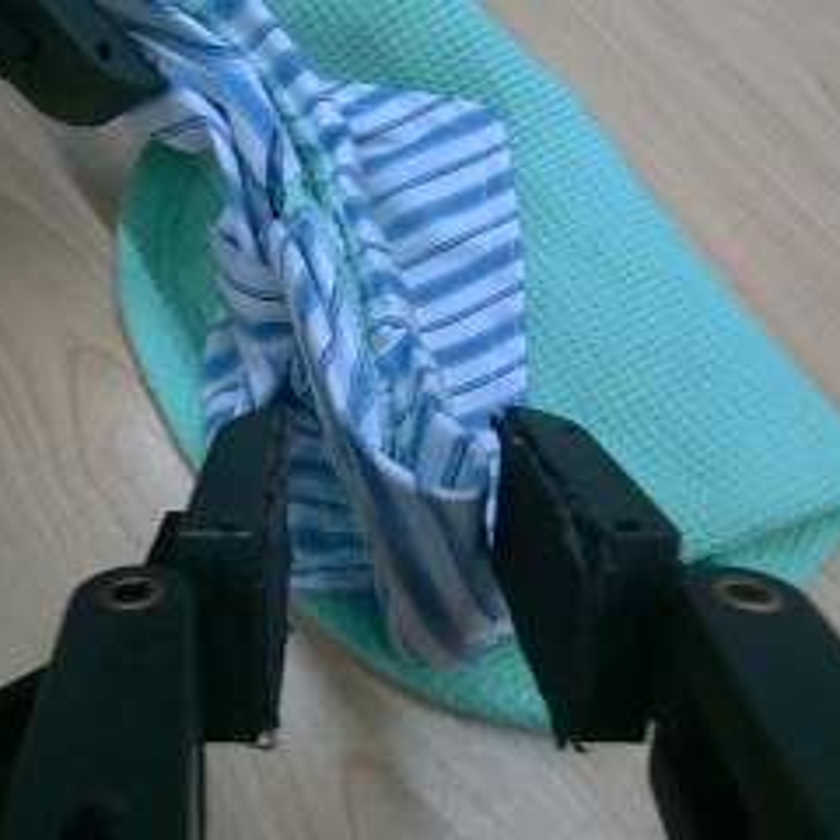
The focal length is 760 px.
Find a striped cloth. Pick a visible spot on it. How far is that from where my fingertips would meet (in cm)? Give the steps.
Where the fingertips would meet: pixel (391, 463), depth ≈ 11.2 cm
Striped cloth: pixel (365, 330), depth ≈ 11.1 cm
Ahead = object depth − fingertip depth = 11.1 − 11.2 = -0.1 cm
Right of the fingertips ≈ -0.4 cm
Down from the fingertips ≈ -1.9 cm
Distance = √(ahead² + right² + down²) = √((-0.1)² + (-0.4)² + (-1.9)²) = 1.9 cm
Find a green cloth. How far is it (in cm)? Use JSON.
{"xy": [659, 369], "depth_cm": 15.4}
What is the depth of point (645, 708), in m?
0.074
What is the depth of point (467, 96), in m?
0.170
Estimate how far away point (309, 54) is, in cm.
17.3
